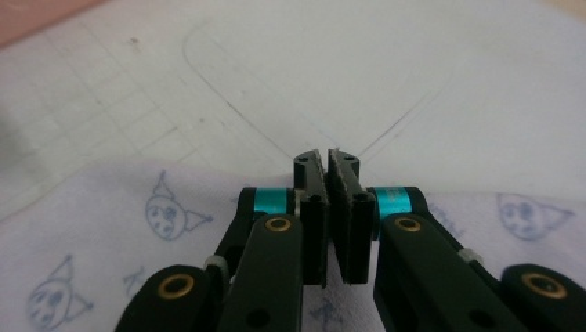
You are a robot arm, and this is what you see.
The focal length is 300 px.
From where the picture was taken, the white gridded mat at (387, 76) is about 7.5 inches away.
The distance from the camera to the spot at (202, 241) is 5.4 inches.
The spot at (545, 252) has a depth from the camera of 5.6 inches.
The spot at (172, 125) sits 6.8 inches from the camera.
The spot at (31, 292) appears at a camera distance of 5.2 inches.
